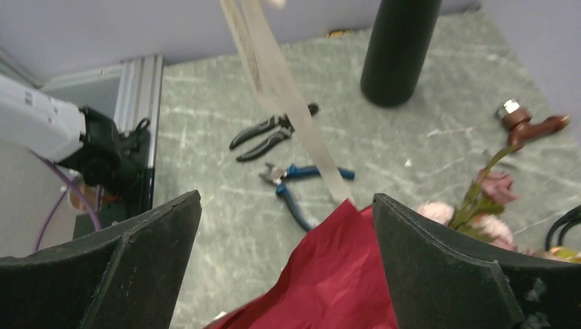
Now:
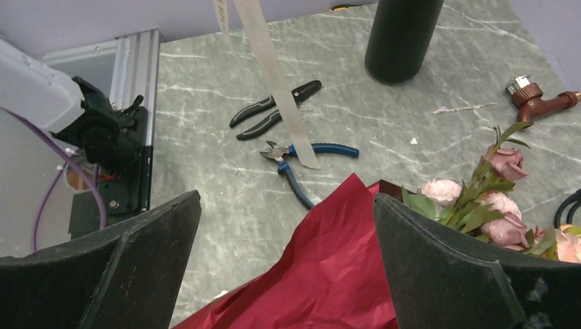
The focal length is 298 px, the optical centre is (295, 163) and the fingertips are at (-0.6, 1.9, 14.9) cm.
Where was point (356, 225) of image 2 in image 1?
[350, 249]
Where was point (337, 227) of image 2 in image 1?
[332, 251]
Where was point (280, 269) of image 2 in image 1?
[277, 292]
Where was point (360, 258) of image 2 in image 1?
[355, 281]
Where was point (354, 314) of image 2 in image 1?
out of view
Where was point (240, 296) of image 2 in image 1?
[238, 318]
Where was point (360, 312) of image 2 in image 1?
out of view
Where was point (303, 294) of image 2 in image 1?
[299, 316]
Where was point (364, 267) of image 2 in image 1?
[359, 290]
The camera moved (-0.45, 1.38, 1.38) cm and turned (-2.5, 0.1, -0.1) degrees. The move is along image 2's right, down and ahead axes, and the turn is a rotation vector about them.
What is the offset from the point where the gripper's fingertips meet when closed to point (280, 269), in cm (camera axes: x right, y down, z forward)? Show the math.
In image 1: (277, 292)
Lens distortion: small
Corrected for the turn = (277, 292) rotated by (2.5, -0.1, 0.1) degrees = (277, 277)
Shift in y = 277 − 269 = 8 px, too small to triangulate
Depth by eye ≈ 31.3 cm
Right of the camera = (x − centre x) × depth / focal length = (280 − 295) × 31.3 / 298 = -1.6 cm
Down from the camera = (y − centre y) × depth / focal length = (269 − 163) × 31.3 / 298 = 11.1 cm
Offset = (right, down, depth) − fingertips = (-1.6, 11.1, 31.3) − (-0.6, 1.9, 14.9) = (-1.0, 9.2, 16.4) cm
Between the fingers? no
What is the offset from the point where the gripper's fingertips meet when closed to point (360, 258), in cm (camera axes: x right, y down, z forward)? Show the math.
In image 1: (355, 281)
Lens distortion: small
Corrected for the turn = (355, 281) rotated by (2.5, -0.1, 0.1) degrees = (353, 266)
Shift in y = 266 − 258 = 8 px, too small to triangulate
Depth by eye ≈ 32.1 cm
Right of the camera = (x − centre x) × depth / focal length = (360 − 295) × 32.1 / 298 = 7.0 cm
Down from the camera = (y − centre y) × depth / focal length = (258 − 163) × 32.1 / 298 = 10.2 cm
Offset = (right, down, depth) − fingertips = (7.0, 10.2, 32.1) − (-0.6, 1.9, 14.9) = (7.6, 8.3, 17.2) cm
Between the fingers? no
